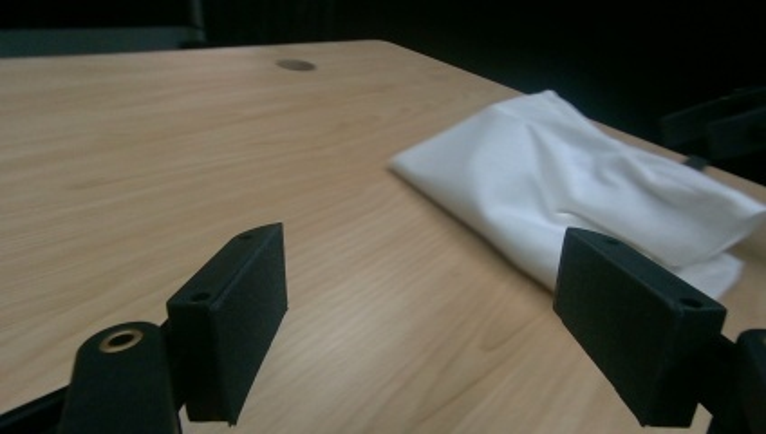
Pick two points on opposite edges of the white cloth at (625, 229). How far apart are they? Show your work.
Physical size ≈ 21.5 cm
Endpoints: (443, 132), (730, 285)
Size in pixels = √((730 - 443)² + (285 - 132)²) = 325 px
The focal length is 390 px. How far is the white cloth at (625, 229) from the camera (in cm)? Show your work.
Distance = focal length · physical size / size in pixels = 390 · 21.5 / 325 = 25.8 cm
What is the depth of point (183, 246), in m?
0.204
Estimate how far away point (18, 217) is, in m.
0.201
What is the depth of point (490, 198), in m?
0.253
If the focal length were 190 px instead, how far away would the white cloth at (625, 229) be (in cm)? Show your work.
Distance = focal length · physical size / size in pixels = 190 · 21.5 / 325 = 12.6 cm
